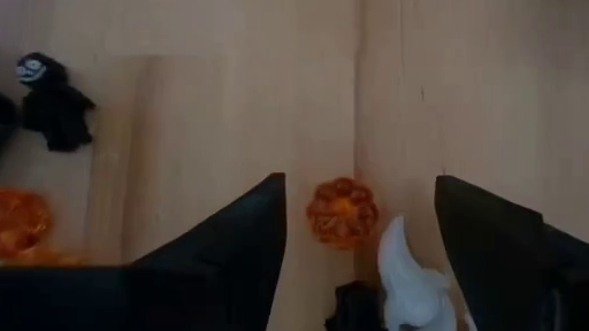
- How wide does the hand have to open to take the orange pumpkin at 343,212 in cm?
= 2.3
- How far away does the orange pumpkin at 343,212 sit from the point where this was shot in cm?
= 12.4
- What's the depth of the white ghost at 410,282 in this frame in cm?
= 11.7
